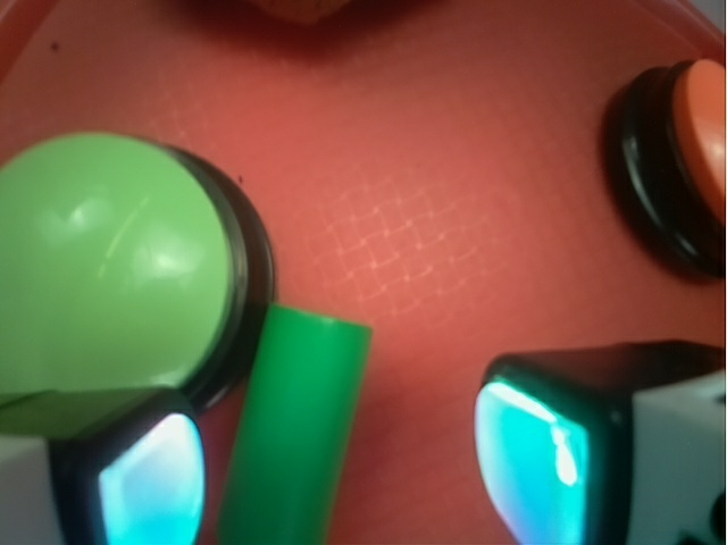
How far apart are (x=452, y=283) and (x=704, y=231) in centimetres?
8.3

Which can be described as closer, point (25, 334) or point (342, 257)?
point (25, 334)

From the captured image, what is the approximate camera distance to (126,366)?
79mm

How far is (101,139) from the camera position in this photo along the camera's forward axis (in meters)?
0.08

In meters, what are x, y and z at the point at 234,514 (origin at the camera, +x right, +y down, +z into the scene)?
(-0.025, 0.054, 0.083)

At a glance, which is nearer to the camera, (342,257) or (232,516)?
(232,516)

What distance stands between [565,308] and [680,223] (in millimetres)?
46

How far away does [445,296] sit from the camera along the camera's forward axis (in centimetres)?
12.0

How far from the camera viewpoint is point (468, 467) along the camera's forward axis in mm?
112

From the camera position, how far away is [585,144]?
0.438 feet

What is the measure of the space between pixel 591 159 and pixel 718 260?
0.06 meters

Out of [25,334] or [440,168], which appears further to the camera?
[440,168]

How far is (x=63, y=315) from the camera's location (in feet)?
0.26

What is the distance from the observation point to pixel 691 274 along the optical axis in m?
0.13

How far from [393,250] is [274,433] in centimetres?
6.5

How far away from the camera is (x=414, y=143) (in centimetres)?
12.7

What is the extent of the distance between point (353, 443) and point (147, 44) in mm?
149

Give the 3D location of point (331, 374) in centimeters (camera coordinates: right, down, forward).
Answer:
(-0.3, 2.2, 8.7)

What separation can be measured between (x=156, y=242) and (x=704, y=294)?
0.609 feet

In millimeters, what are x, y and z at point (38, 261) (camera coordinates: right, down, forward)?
(-69, -4, 79)

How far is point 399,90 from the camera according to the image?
12.9 cm
